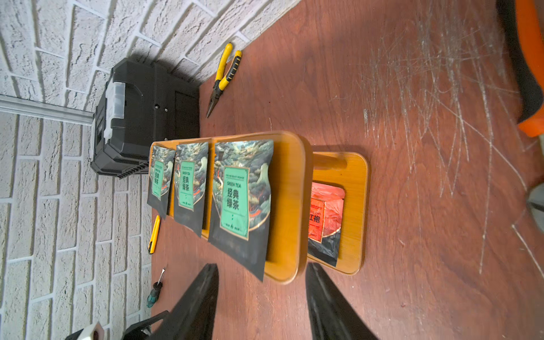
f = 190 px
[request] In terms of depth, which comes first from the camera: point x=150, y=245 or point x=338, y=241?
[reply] Point x=338, y=241.
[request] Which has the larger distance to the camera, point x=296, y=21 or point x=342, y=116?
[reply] Point x=296, y=21.
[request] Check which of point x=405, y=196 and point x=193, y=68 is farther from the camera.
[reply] Point x=193, y=68.
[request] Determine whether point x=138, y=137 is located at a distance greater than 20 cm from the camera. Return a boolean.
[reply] True
